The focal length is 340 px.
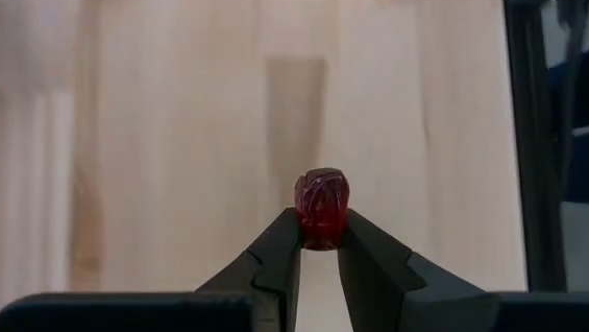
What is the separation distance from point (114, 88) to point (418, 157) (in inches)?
6.22

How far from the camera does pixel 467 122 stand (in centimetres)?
18.0

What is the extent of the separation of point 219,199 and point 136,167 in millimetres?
43

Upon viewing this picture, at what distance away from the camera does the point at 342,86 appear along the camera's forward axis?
0.578 ft

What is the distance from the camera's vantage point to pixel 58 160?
0.528 ft

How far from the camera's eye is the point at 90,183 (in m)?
0.161

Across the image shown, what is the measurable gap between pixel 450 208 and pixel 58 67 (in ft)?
0.689

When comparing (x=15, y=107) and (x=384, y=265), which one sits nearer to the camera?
(x=384, y=265)

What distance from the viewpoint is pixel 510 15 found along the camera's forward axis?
187 mm

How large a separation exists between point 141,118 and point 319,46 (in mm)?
98

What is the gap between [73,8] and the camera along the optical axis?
0.168 m

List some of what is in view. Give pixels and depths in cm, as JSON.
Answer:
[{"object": "small dark red berry", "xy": [320, 208], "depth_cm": 9.7}]

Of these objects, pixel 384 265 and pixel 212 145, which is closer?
pixel 384 265

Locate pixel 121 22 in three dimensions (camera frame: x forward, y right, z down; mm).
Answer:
(169, -87, -72)

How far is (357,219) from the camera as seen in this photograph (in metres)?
0.096

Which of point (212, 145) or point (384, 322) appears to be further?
point (212, 145)

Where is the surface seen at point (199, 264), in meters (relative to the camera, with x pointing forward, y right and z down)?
(0.162, -0.046, 0.048)

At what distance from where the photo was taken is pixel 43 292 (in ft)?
0.519
